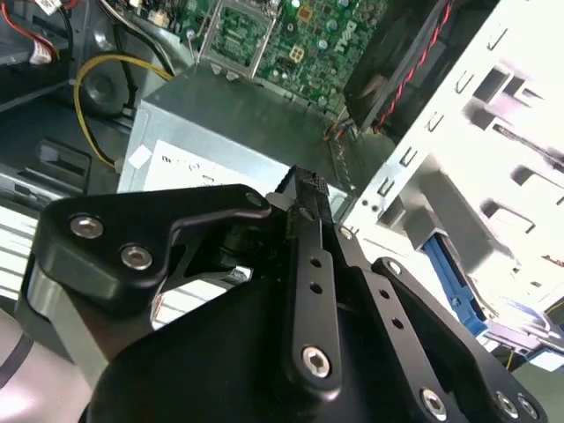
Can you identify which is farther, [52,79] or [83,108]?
[83,108]

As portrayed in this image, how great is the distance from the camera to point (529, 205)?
390 mm

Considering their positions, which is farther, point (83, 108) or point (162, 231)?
point (83, 108)

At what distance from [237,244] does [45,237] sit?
52 millimetres

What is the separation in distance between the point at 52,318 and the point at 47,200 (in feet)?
0.61

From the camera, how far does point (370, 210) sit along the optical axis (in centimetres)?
21.2

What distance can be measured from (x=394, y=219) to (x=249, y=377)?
0.33 m

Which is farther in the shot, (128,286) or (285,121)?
(285,121)

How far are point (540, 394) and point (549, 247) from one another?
1.77m

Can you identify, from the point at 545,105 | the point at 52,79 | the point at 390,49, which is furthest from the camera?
the point at 545,105

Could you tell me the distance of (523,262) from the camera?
447 millimetres

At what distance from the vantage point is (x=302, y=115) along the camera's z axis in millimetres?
315

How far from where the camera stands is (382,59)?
0.22m

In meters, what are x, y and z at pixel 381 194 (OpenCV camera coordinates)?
(0.059, -0.009, 0.205)

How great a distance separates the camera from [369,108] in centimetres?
20.0

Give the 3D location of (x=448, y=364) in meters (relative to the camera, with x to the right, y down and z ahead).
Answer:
(0.045, 0.041, 0.093)

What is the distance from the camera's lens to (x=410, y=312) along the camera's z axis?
10.3 cm

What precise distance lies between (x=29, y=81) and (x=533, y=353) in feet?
1.57

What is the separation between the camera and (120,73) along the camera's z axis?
333 millimetres

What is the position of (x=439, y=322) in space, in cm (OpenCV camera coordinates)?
(4.4, 3.2, 9.7)

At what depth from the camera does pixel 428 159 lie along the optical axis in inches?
14.58

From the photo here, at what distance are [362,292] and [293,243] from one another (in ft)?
0.07

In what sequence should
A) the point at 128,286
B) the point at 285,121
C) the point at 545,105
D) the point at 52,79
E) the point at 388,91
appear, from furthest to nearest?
1. the point at 545,105
2. the point at 52,79
3. the point at 285,121
4. the point at 388,91
5. the point at 128,286
